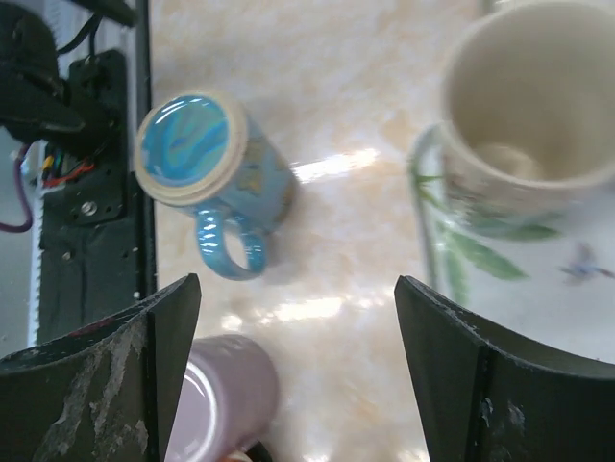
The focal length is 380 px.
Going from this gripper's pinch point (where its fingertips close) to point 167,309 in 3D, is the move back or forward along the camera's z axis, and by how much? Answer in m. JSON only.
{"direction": "back", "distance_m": 0.037}

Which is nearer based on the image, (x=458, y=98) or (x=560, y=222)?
(x=458, y=98)

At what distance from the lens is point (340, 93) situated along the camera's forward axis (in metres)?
0.348

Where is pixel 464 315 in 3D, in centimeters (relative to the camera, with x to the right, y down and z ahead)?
(4.3, 2.2, 10.2)

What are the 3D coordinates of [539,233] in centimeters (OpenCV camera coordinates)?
(17.2, -0.1, 27.6)

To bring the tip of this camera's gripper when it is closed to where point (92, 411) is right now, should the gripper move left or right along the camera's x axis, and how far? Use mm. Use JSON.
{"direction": "left", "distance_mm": 38}

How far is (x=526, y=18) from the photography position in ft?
0.571

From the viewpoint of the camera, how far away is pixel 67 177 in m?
0.395

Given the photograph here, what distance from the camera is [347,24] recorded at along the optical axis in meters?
0.361

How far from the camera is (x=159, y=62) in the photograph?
411 millimetres

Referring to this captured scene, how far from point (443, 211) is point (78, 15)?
48.6 centimetres

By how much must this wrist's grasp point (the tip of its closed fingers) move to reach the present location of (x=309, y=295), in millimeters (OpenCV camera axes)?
(6, 32, 167)

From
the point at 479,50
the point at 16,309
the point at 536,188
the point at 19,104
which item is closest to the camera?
the point at 536,188

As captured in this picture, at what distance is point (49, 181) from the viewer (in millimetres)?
401

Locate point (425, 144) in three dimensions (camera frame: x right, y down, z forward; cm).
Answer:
(9.9, -7.5, 31.7)

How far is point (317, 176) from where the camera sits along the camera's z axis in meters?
0.337

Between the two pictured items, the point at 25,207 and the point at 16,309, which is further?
the point at 25,207

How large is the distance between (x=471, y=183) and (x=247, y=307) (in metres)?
0.214

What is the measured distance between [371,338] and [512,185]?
0.574 feet

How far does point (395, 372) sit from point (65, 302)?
0.318 meters

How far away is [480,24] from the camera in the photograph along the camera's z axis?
17.6cm

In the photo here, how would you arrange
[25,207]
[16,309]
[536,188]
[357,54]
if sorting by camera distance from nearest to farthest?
[536,188] < [357,54] < [16,309] < [25,207]

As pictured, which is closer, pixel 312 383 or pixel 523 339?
pixel 523 339

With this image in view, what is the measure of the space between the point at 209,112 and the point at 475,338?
211 mm

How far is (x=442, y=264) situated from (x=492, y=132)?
102 millimetres

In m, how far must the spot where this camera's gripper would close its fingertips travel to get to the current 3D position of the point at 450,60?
0.129

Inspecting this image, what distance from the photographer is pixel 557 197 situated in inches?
6.54
